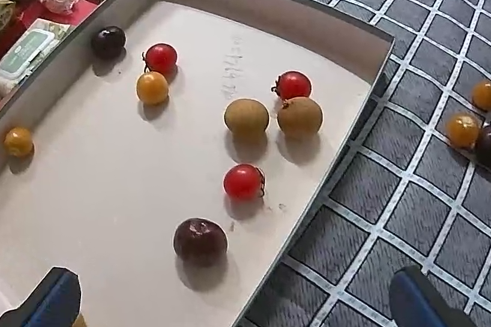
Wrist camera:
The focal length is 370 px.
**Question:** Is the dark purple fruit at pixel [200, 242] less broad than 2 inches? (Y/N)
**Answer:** Y

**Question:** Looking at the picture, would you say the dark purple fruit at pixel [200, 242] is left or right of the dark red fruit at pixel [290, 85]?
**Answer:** left

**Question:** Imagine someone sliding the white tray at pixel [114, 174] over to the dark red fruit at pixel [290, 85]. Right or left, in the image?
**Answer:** right

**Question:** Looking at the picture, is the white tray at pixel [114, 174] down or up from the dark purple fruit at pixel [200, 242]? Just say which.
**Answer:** up

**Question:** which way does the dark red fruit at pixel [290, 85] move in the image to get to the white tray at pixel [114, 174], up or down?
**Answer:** down

